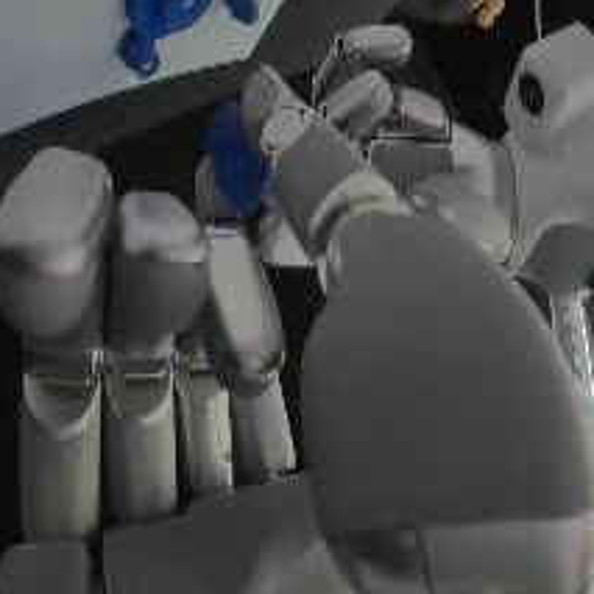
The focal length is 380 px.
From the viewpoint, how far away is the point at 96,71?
0.610 feet

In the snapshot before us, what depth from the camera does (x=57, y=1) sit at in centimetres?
12.6

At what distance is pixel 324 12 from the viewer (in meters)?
0.394

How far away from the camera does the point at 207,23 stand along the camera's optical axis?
236mm

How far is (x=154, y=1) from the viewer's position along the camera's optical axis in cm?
16.3

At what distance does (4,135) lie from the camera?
0.560ft

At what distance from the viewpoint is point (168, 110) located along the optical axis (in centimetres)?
31.4

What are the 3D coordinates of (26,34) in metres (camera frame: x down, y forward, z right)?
(-0.093, 0.126, -0.123)

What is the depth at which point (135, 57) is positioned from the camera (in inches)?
7.23

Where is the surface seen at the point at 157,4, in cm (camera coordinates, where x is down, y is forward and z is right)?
(-12.2, 16.4, -7.3)

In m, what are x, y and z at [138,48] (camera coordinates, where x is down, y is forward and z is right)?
(-0.112, 0.182, -0.090)

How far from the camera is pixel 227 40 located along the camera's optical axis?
0.276 m
